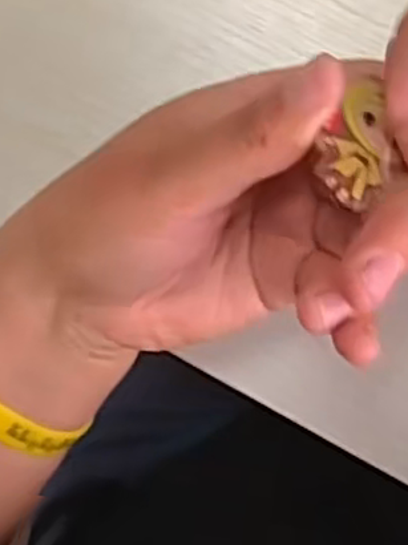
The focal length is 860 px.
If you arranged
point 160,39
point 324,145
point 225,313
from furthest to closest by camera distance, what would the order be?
point 160,39 → point 225,313 → point 324,145

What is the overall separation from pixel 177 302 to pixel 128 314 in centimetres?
1.5

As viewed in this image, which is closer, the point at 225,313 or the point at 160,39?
the point at 225,313

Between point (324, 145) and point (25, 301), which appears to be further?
point (25, 301)

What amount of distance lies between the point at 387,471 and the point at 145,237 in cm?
15.1

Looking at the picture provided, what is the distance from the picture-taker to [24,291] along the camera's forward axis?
268 millimetres

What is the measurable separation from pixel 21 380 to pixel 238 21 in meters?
0.154

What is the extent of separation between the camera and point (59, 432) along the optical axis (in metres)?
0.300

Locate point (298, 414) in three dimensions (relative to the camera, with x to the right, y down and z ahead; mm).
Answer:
(35, 52, 329)

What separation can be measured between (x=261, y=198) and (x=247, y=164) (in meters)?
0.036

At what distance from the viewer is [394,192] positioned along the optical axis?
0.213 metres

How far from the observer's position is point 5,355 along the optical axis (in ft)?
0.921

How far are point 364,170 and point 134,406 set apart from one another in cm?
34.7

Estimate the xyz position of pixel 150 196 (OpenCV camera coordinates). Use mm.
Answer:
(-14, -20, 227)

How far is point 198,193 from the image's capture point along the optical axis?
224 mm

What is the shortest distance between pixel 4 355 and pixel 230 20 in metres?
0.150

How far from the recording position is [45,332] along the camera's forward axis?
0.896ft

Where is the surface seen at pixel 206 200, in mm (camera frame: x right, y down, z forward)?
(1, -19, 225)

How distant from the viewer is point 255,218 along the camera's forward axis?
10.07 inches

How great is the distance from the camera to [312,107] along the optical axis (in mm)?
204

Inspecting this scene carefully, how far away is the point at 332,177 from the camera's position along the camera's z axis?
0.209m

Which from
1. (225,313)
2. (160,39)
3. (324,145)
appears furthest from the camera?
(160,39)
